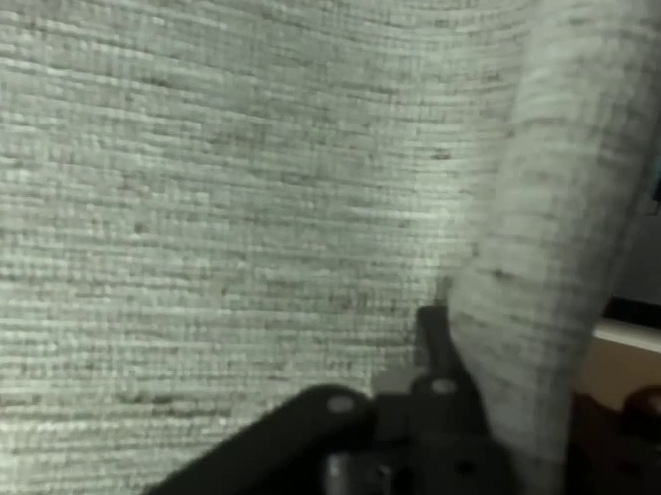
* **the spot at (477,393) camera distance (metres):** 0.127
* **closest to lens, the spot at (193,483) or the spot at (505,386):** spot at (193,483)
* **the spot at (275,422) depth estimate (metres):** 0.115
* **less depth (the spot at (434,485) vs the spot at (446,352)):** spot at (434,485)
